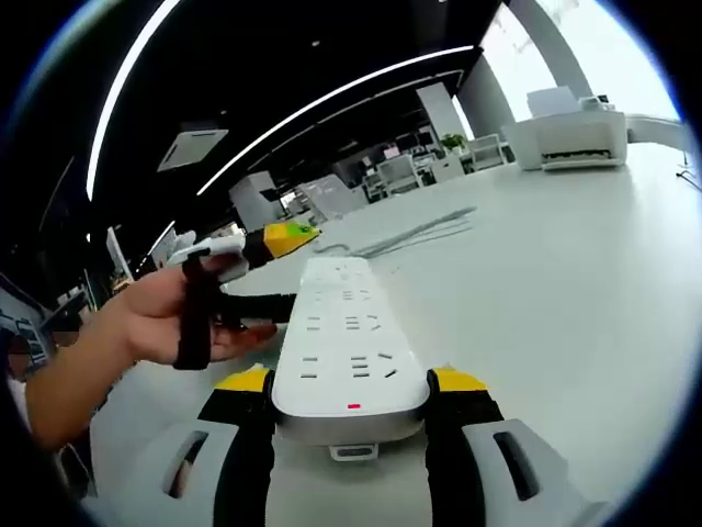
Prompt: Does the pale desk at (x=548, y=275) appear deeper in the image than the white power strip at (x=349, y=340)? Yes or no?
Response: yes

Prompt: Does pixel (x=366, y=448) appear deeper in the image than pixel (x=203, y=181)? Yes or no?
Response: no

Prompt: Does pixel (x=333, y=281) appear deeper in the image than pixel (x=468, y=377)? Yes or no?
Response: yes

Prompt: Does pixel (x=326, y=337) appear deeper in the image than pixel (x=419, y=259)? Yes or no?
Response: no

